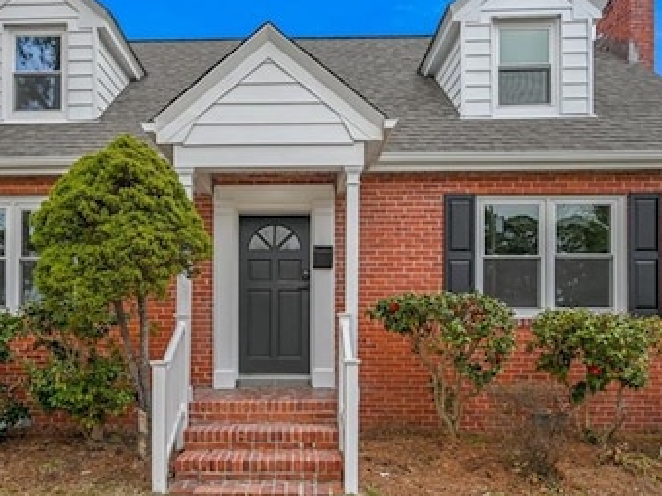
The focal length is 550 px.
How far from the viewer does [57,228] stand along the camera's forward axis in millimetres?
4654

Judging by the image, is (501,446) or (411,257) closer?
(501,446)

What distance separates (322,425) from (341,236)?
7.89 ft

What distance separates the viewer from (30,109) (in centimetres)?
752

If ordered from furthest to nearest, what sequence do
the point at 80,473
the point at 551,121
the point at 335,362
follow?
1. the point at 551,121
2. the point at 335,362
3. the point at 80,473

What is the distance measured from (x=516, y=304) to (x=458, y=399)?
1764 millimetres

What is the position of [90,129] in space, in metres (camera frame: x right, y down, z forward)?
(-3.29, -1.60, 7.30)

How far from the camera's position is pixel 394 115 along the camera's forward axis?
7777mm

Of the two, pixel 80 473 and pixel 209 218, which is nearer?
pixel 80 473

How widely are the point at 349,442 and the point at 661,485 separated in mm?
2902

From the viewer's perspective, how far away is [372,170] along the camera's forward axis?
6822 millimetres

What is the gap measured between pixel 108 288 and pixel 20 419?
254cm

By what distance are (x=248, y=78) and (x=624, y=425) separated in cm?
594

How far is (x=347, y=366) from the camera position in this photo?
16.1ft

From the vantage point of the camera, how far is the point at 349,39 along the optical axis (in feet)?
35.4

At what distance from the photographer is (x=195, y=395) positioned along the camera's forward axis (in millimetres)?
6014

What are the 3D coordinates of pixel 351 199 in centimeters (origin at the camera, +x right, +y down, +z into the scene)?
(18, -48, 562)

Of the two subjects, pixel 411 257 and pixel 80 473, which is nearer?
pixel 80 473

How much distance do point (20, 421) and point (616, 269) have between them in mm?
7361

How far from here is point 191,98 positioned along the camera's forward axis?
5.55 m

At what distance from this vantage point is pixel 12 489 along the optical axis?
4.57m

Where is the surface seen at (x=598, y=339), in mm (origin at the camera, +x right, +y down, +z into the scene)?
(2578, 910, 5521)

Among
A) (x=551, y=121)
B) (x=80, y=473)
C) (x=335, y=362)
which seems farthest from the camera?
(x=551, y=121)
